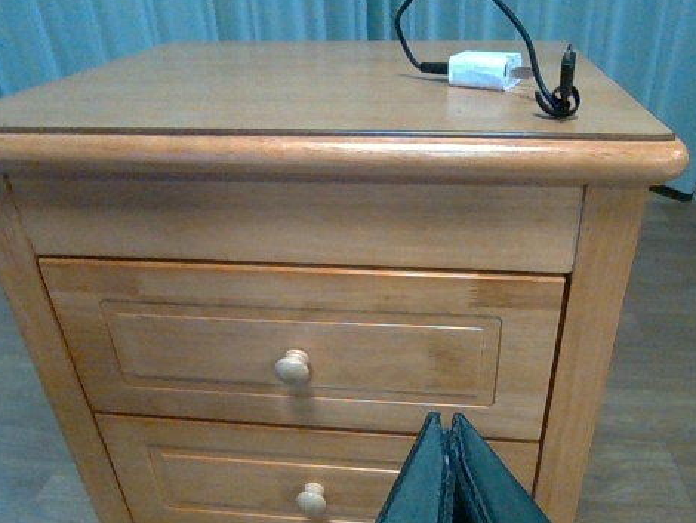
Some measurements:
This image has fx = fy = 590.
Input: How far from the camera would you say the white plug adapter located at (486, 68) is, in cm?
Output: 42.6 centimeters
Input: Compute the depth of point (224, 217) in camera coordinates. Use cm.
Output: 38.8 centimeters
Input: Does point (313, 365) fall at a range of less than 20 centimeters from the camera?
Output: no
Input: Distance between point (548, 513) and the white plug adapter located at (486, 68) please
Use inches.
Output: 14.1 inches
